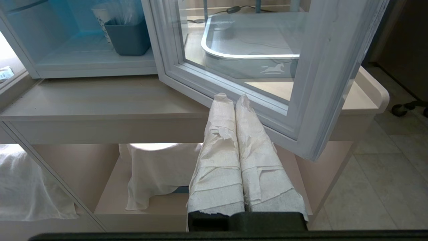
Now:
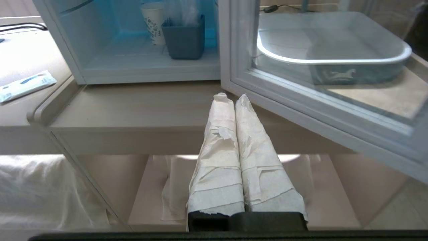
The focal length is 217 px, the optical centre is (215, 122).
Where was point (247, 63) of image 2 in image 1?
[177, 58]
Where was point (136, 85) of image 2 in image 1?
[88, 79]
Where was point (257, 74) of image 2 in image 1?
[185, 68]
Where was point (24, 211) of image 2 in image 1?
out of view
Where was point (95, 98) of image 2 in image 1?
[48, 91]
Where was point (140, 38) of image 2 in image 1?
[97, 36]
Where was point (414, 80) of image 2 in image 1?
hidden
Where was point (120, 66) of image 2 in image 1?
[71, 62]
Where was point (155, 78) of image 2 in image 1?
[104, 72]
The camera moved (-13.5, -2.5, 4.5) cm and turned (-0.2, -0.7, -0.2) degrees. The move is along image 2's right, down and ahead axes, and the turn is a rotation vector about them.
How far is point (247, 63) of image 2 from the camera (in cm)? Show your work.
Match in image 1: (177, 58)
Lens distortion: small
Corrected for the turn = (177, 58) rotated by (0.2, 0.7, 0.2) degrees = (180, 57)
Shift in x = 180 − 247 = -67 px
Pixels from centre = 180 − 215 = -35 px
Depth = (focal length × move right − pixels from centre × move ahead) / shift = (217 × (-13.5) − (-35) × 4.5) / (-67) = (-2929.5 − (-157.5)) / (-67) = -2772 / (-67) = 41.4 cm
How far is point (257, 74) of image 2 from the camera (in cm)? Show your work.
Match in image 1: (185, 68)
Lens distortion: small
Corrected for the turn = (185, 68) rotated by (0.2, 0.7, 0.2) degrees = (188, 67)
Shift in x = 188 − 257 = -69 px
Pixels from centre = 188 − 215 = -27 px
Depth = (focal length × move right − pixels from centre × move ahead) / shift = (217 × (-13.5) − (-27) × 4.5) / (-69) = (-2929.5 − (-121.5)) / (-69) = -2808 / (-69) = 40.7 cm
